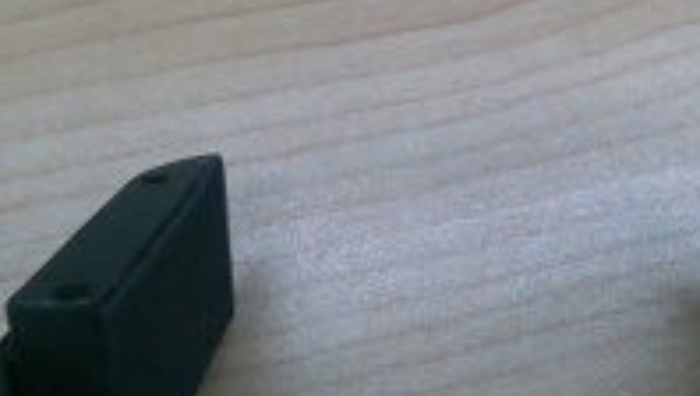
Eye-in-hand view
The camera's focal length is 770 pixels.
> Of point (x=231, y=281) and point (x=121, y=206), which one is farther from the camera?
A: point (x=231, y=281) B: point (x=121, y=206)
A
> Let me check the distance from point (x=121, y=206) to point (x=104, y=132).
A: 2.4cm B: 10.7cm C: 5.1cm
C
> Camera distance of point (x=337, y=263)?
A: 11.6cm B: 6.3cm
A
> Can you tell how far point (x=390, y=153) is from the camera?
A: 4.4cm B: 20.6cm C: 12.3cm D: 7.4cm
C
